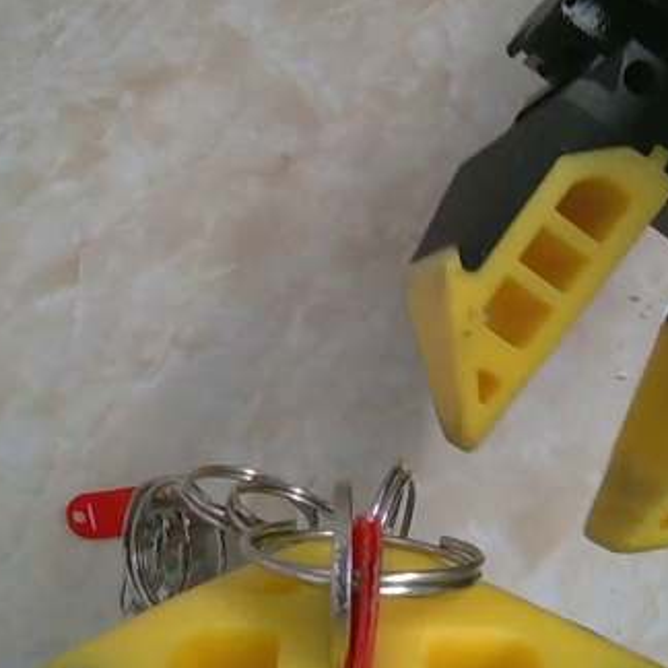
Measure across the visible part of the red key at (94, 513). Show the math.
Physical span ≈ 3.0 cm
Edge pixels: (64, 513), (126, 513)
Apparent span = 126 - 64 = 62 px
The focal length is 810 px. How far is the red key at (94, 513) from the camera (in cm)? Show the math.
Distance from the camera = focal length * physical span / apparent span = 810 * 3.0 / 62 = 39.2 cm
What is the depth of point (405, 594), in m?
0.076
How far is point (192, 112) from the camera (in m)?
0.529
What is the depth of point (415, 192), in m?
0.468
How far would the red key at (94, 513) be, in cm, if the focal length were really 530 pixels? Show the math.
Distance from the camera = focal length * physical span / apparent span = 530 * 3.0 / 62 = 25.6 cm
